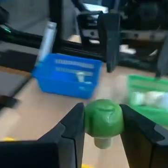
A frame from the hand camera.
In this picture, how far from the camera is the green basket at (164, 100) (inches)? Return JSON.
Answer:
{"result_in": 11.9}
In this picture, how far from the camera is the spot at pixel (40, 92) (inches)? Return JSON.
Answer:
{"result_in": 15.4}
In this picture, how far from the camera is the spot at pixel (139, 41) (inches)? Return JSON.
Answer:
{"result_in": 7.5}
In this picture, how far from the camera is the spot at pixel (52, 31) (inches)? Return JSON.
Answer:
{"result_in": 19.2}
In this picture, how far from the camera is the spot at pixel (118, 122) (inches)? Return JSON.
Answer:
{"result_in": 3.4}
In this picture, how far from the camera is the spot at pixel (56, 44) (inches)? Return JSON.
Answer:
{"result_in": 20.9}
